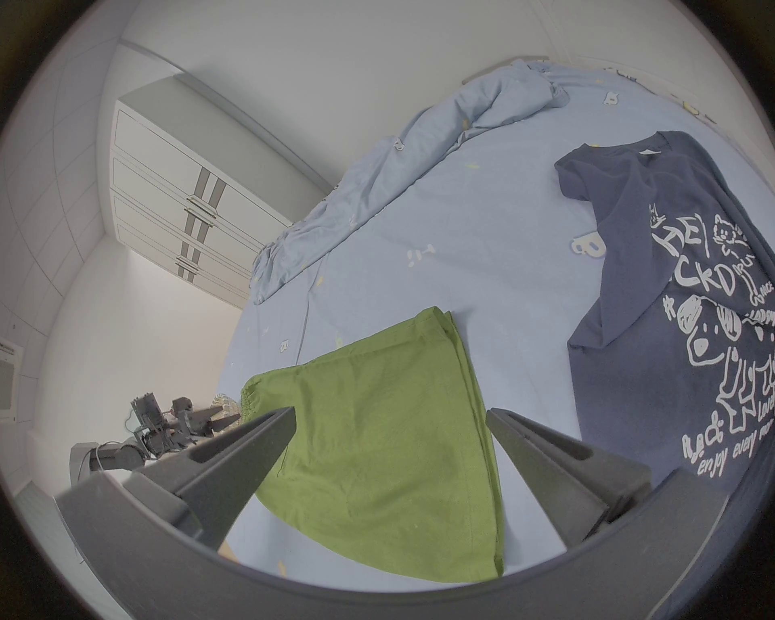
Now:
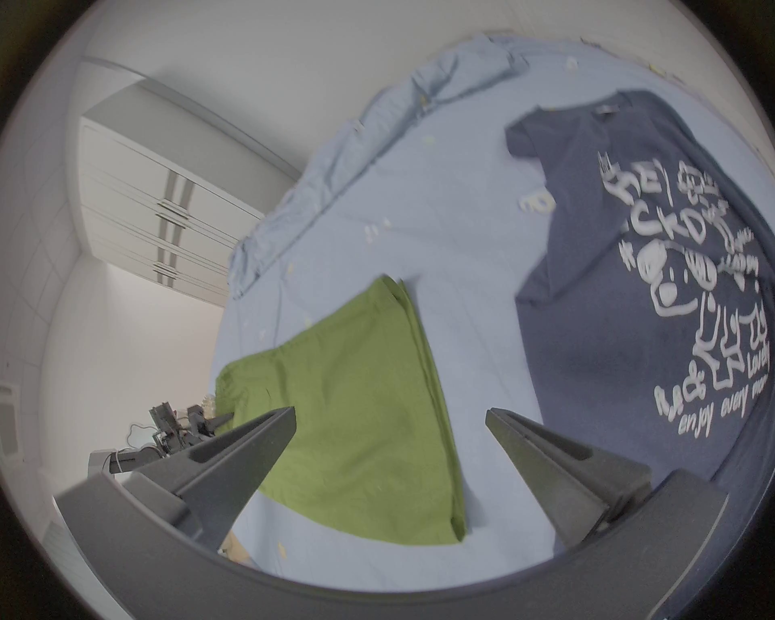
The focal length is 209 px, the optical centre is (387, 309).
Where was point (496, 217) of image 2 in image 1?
[550, 258]
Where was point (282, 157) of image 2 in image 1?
[314, 168]
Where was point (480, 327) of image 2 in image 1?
[533, 371]
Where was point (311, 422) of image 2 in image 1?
[339, 448]
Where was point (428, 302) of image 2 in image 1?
[478, 340]
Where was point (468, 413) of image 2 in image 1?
hidden
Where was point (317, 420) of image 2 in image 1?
[346, 448]
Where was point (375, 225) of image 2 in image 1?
[418, 250]
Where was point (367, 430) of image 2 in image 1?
[404, 465]
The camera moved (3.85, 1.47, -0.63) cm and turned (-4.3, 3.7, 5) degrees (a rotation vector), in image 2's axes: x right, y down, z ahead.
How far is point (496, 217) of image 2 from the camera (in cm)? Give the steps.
In image 1: (550, 258)
Lens distortion: too large to triangulate
Estimated depth ≈ 19.4 cm
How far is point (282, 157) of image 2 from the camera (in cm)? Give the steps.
In image 1: (314, 168)
Lens distortion: too large to triangulate
Estimated depth ≈ 119.2 cm
